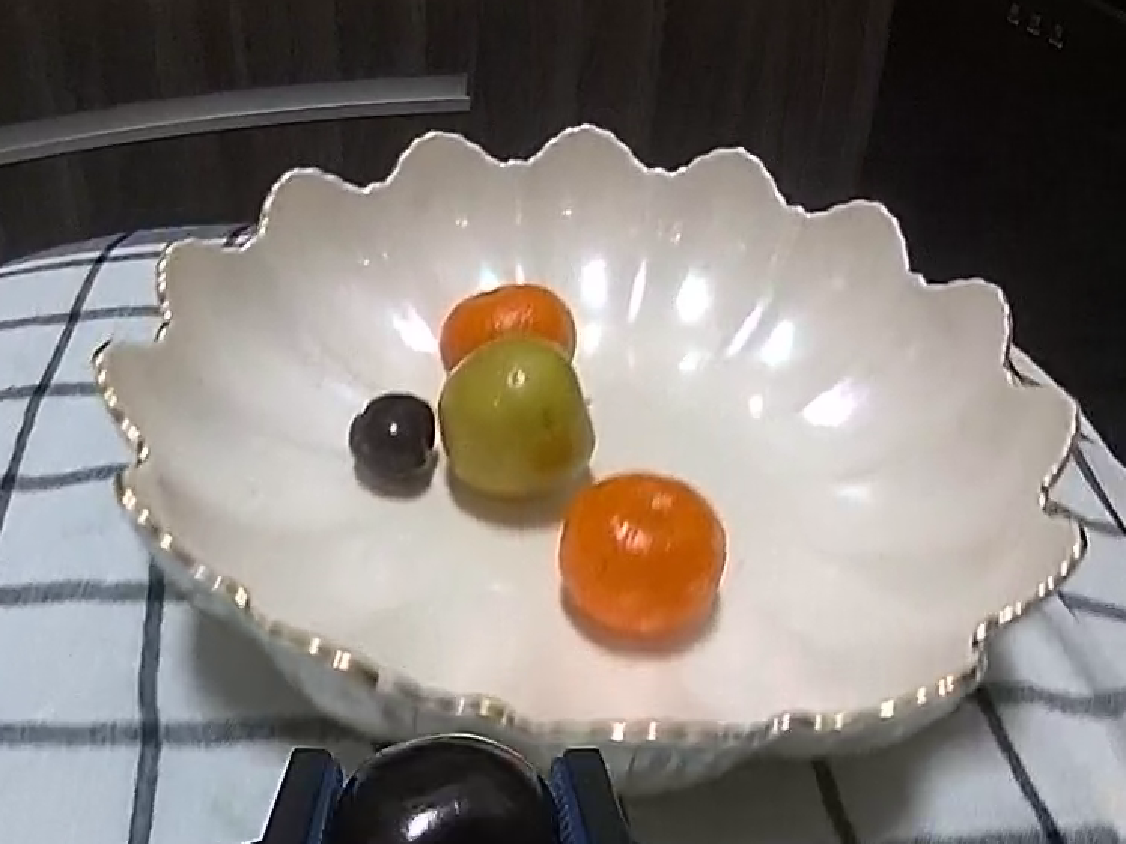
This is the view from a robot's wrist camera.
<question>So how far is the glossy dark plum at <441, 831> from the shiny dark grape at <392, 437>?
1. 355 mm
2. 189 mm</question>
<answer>2</answer>
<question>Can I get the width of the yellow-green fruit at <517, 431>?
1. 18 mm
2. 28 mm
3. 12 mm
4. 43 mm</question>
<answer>4</answer>
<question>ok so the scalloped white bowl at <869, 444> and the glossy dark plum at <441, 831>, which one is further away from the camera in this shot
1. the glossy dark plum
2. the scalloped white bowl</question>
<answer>2</answer>
